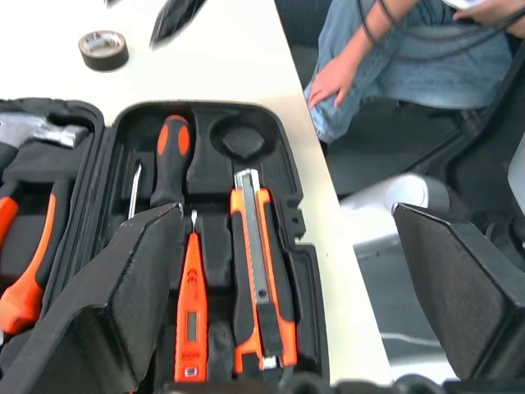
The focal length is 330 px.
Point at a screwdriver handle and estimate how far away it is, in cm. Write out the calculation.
Position in the image: (174, 149)
Opposite edges: (157, 160), (188, 164)
Apparent size = sqrt((188 - 157)^2 + (164 - 160)^2) = 31 px
Actual size ≈ 2.4 cm
Distance from the camera = focal length * actual size / apparent size = 330 * 2.4 / 31 = 25.5 cm
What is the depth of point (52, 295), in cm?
18.3
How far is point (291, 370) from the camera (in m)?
0.181
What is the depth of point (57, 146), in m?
0.255
